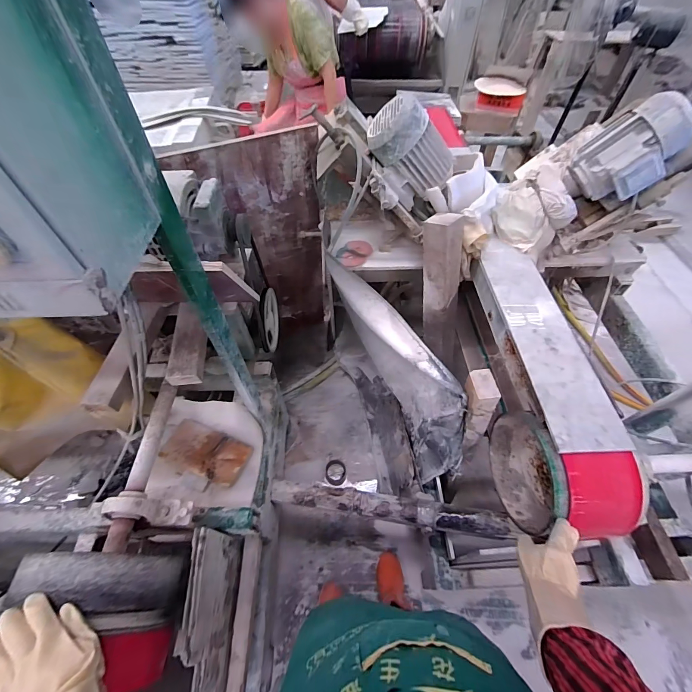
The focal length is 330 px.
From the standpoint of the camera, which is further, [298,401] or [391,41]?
[391,41]

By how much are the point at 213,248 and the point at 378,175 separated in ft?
1.463

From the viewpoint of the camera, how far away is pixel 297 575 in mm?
1075

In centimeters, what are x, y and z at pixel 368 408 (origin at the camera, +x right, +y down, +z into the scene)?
(10.2, 28.0, 146.4)

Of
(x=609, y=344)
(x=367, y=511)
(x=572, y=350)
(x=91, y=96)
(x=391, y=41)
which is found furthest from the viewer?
(x=391, y=41)

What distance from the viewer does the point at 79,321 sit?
42.28 inches

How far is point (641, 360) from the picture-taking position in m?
1.130

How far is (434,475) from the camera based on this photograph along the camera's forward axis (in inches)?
41.34

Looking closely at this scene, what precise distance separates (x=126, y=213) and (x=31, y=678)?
0.581 metres

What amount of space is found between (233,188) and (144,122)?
0.558 metres

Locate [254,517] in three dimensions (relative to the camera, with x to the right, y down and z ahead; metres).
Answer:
(-0.225, 0.418, 0.794)

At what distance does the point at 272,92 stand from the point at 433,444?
6.129 ft

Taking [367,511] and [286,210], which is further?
[286,210]

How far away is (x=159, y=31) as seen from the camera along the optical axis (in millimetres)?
1845

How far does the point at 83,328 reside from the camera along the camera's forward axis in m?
1.088

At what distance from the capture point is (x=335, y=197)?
105.8 centimetres

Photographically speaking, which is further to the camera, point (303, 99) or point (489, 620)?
point (303, 99)

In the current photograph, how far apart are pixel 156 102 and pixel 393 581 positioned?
6.770 ft

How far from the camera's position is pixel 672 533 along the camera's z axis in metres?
0.868

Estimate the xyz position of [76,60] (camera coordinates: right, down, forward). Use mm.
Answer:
(-237, -252, 287)

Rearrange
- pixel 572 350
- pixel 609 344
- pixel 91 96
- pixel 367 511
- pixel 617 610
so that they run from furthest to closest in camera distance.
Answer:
1. pixel 609 344
2. pixel 617 610
3. pixel 367 511
4. pixel 572 350
5. pixel 91 96

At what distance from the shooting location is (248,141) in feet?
2.919

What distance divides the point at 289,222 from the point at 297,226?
0.031 metres
